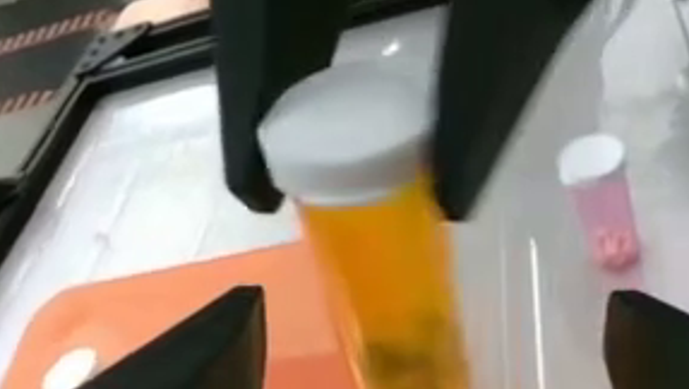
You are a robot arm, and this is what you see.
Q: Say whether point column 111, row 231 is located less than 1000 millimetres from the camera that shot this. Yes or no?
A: yes
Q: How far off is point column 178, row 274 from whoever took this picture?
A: 360 millimetres or so.
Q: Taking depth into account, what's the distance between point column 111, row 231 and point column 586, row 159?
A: 333 millimetres or so.
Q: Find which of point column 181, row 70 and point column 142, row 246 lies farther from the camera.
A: Point column 181, row 70, I'd say.
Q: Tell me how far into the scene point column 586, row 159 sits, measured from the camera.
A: Approximately 313 millimetres.
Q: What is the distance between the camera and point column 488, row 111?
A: Maybe 104 millimetres.
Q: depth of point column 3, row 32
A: About 3350 millimetres from the camera.
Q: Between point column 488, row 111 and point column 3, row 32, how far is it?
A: Straight line: 3630 millimetres.
